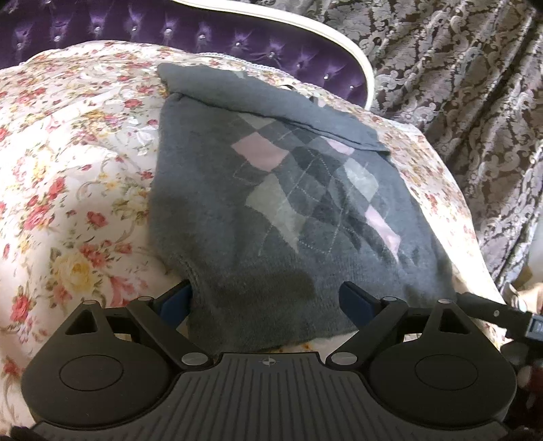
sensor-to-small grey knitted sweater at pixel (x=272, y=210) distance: 19.3 centimeters
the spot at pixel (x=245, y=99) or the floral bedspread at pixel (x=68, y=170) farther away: the spot at pixel (x=245, y=99)
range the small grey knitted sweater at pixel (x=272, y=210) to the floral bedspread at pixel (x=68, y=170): 17.2 centimeters
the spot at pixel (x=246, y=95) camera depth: 35.3 centimeters
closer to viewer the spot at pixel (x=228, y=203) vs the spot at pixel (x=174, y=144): the spot at pixel (x=228, y=203)
